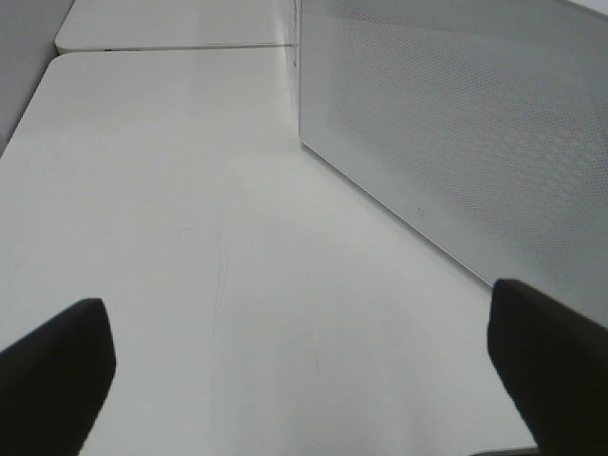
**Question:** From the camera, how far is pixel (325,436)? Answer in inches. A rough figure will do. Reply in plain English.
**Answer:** Pixel (325,436) has a depth from the camera of 14 inches.

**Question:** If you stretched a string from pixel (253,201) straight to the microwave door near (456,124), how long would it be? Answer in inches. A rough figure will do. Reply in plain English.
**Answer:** The 3D distance between pixel (253,201) and the microwave door near (456,124) comes to 9 inches.

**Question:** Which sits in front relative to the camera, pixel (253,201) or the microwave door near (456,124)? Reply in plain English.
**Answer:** Between pixel (253,201) and the microwave door near (456,124), the lens is nearest to the microwave door near (456,124).

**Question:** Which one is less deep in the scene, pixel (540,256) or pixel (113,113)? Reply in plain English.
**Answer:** Of pixel (540,256) and pixel (113,113), the one in front from the camera's view is pixel (540,256).

